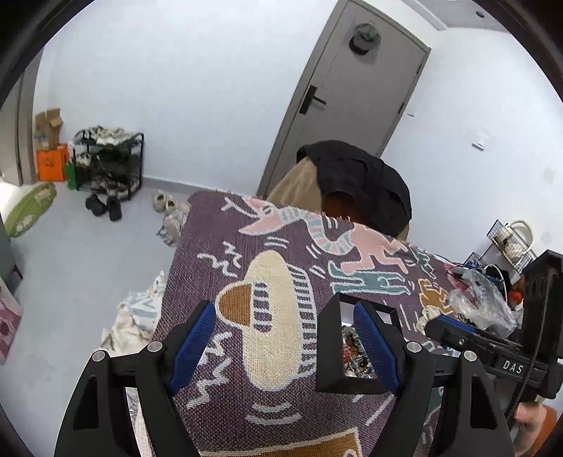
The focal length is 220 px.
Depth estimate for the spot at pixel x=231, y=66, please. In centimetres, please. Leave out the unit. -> 106.8
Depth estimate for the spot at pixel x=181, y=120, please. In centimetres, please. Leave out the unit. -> 126.3
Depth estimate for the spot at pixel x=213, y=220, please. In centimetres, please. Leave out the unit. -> 36.7
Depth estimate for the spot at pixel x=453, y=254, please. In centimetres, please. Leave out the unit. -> 91.9
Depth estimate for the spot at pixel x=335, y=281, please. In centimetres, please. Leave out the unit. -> 36.7
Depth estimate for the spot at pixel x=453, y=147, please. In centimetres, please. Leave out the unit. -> 93.4
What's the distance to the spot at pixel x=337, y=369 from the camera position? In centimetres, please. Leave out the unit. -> 18.9
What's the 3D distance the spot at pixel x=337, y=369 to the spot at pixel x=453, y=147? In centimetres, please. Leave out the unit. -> 144.3
